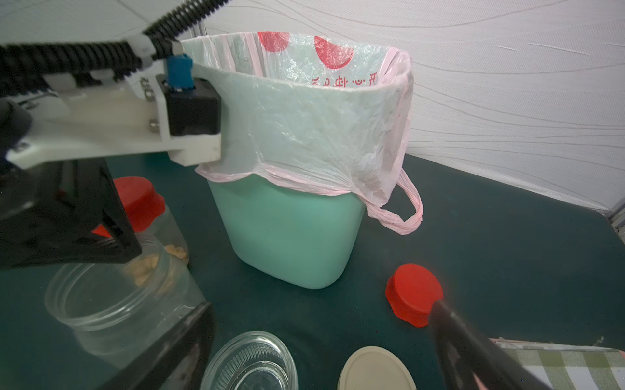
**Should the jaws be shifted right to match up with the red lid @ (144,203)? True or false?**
False.

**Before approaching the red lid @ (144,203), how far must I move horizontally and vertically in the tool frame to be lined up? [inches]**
The sideways and vertical offset from the gripper's axis to the red lid @ (144,203) is 7.7 in to the left and 1.3 in down.

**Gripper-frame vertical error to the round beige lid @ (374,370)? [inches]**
For the arm to point straight at the round beige lid @ (374,370), its up/down shift in the gripper's own frame is 7.0 in down.

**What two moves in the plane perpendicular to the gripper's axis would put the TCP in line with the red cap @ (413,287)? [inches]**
In the gripper's frame, pointing the fingers straight at the red cap @ (413,287) calls for a shift of 4.8 in to the right and 5.9 in down.

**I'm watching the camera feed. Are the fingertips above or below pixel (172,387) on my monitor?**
In the image, the fingertips are above pixel (172,387).

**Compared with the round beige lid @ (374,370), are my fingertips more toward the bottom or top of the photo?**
The fingertips are nearer the top of the photo than the round beige lid @ (374,370).

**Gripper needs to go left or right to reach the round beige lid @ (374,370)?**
To line up with the round beige lid @ (374,370), the gripper must shift right.

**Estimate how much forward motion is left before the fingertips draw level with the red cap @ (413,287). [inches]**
The fingertips would come level with the red cap @ (413,287) after a forward move of 5.6 in.

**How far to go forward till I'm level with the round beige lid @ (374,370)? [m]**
In the gripper's forward direction, the gap from the tips to the round beige lid @ (374,370) measures 0.067 m.

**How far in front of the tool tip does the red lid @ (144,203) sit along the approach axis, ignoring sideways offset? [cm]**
The approach-axis offset between the TCP and the red lid @ (144,203) is 14.5 cm.

